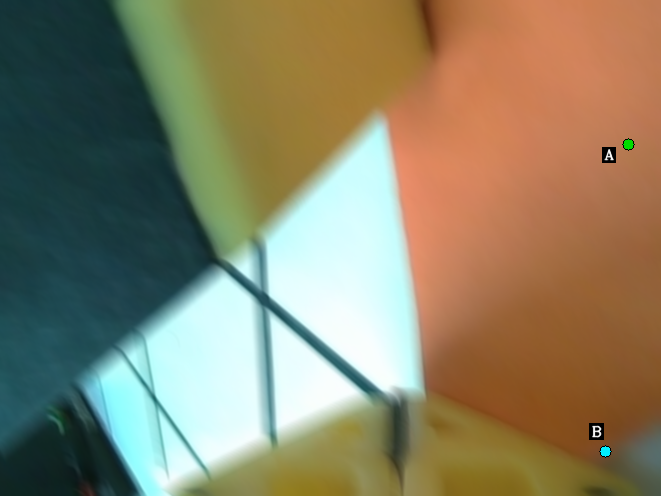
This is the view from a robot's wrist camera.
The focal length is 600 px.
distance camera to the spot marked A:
6 centimetres
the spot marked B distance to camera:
7 centimetres
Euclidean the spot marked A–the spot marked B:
4 centimetres
